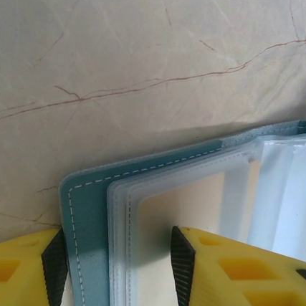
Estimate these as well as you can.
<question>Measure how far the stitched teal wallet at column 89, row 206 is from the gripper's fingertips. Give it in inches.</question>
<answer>Around 0.8in to the stitched teal wallet at column 89, row 206.</answer>
